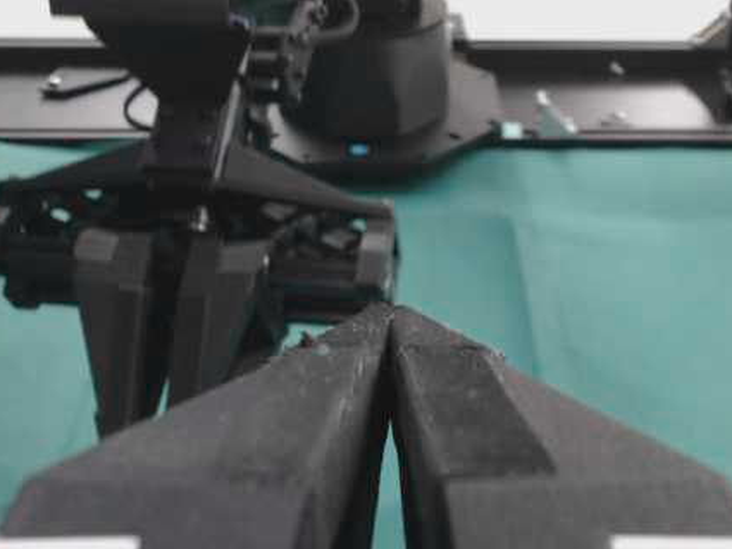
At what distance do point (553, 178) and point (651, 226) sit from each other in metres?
0.072

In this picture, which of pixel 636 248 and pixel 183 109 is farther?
pixel 636 248

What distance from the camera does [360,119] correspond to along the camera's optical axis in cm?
67.6

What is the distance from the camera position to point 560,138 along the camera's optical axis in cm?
70.6

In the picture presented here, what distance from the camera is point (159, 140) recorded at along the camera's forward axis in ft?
1.063

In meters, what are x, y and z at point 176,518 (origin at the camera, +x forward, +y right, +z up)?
(0.057, -0.010, -0.013)

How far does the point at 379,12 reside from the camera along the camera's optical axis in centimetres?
65.2

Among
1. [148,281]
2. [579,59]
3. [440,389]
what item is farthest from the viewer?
[579,59]

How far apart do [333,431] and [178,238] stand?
0.836ft

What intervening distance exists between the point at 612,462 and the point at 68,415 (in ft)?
1.540

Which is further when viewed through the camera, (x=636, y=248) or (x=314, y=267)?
(x=636, y=248)

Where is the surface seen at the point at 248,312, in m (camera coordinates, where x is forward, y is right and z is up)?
(0.306, -0.033, -0.011)

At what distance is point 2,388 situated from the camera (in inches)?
20.43

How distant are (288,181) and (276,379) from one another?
252 millimetres

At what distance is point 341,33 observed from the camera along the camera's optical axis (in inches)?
24.24

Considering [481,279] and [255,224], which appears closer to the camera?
[255,224]

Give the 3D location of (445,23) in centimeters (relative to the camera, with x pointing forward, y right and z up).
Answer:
(68.2, 4.9, 15.6)

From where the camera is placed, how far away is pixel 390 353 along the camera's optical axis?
10.7 centimetres

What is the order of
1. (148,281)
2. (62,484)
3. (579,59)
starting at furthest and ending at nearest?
1. (579,59)
2. (148,281)
3. (62,484)

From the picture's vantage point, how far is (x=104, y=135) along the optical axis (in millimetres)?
713

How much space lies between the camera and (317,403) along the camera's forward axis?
8.0 centimetres

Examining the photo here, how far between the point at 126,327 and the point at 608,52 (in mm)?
592
